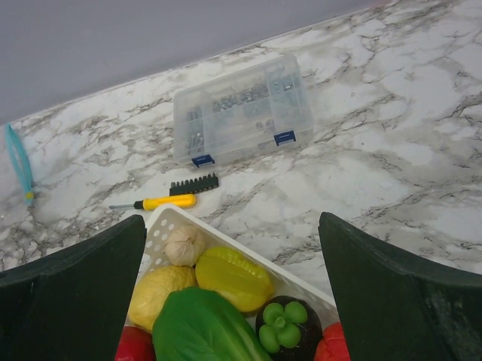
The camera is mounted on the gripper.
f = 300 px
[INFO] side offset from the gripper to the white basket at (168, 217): Left 0.081 metres.
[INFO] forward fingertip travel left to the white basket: 0.112 metres.
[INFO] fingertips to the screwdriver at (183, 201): 0.281 metres.
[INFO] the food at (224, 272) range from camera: 0.320 metres.
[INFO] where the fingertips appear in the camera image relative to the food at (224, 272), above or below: Above.
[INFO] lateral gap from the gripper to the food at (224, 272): Left 0.013 metres.
